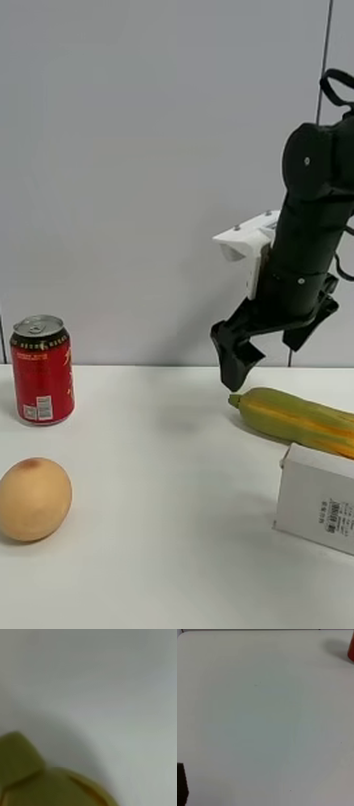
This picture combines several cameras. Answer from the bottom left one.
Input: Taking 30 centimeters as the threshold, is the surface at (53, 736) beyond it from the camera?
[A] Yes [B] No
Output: [B]
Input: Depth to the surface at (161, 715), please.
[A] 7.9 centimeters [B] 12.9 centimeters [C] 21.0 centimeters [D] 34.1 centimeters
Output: [C]
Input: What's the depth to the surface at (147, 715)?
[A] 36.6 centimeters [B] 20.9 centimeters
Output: [B]
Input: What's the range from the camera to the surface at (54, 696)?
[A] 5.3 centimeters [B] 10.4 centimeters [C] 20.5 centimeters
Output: [C]
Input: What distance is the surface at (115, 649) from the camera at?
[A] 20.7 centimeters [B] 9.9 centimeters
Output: [A]
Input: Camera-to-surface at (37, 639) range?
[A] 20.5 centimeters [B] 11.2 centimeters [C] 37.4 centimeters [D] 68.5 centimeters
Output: [A]
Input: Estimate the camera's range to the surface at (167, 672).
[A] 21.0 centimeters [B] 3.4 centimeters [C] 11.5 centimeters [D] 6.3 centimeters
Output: [A]
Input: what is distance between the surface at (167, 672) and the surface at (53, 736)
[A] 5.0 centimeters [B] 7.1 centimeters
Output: [A]
